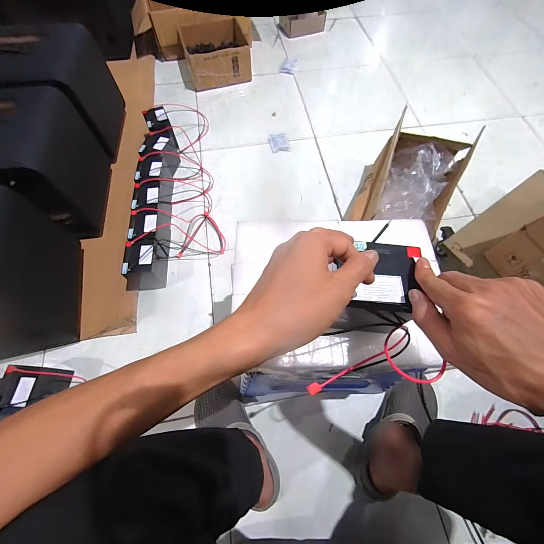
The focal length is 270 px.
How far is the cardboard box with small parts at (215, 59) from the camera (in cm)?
104.5
